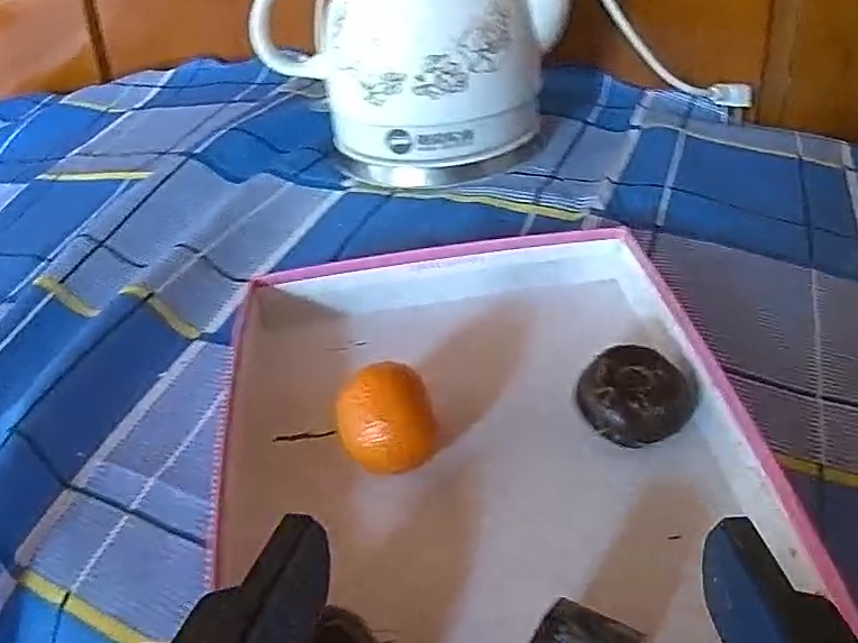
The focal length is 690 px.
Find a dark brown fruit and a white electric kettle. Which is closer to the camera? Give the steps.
Dark brown fruit: at (633, 393), depth ≈ 25.9 cm
White electric kettle: at (435, 38), depth ≈ 38.9 cm
Compare the depths: 25.9 < 38.9
Closer: dark brown fruit
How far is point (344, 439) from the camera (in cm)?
24.3
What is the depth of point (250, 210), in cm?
41.9
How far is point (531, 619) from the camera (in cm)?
21.4
